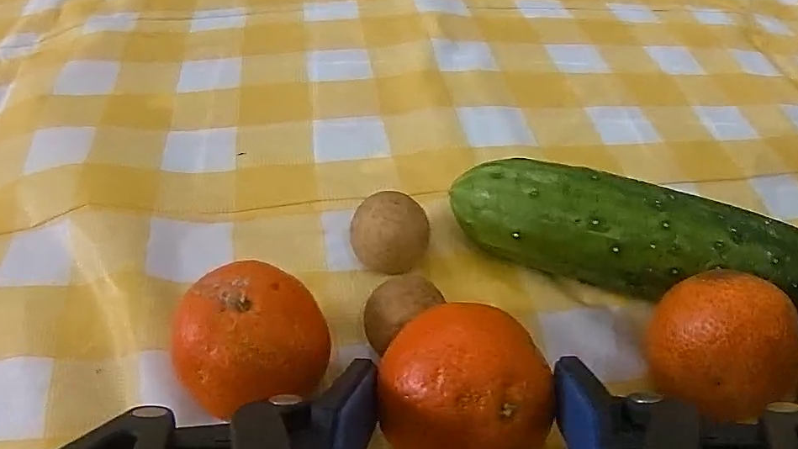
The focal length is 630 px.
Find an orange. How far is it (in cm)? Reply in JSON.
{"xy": [465, 381], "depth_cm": 12.9}
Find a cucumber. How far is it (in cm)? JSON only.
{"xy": [628, 236], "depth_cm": 18.9}
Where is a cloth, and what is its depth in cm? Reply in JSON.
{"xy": [35, 142], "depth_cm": 21.9}
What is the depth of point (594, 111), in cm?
28.8
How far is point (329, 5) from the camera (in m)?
0.328
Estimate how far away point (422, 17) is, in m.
0.328
